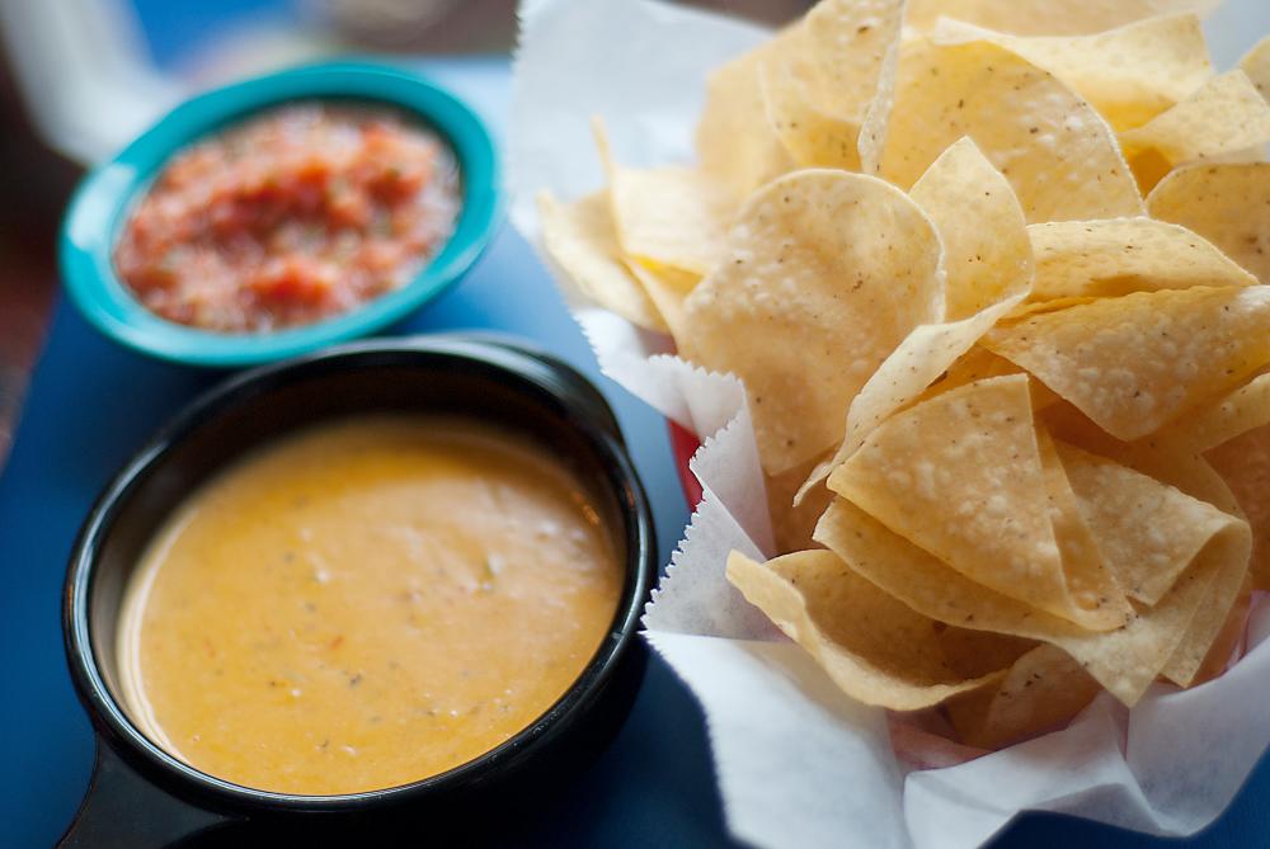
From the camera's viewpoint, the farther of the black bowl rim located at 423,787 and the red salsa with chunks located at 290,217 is the red salsa with chunks.
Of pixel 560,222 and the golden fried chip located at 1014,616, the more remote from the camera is pixel 560,222.
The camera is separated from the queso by 38.7 centimeters.
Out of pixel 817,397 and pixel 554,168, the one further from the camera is pixel 554,168.
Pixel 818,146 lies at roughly 40.9 centimeters from the camera.
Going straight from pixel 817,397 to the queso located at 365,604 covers 9.8 centimeters.
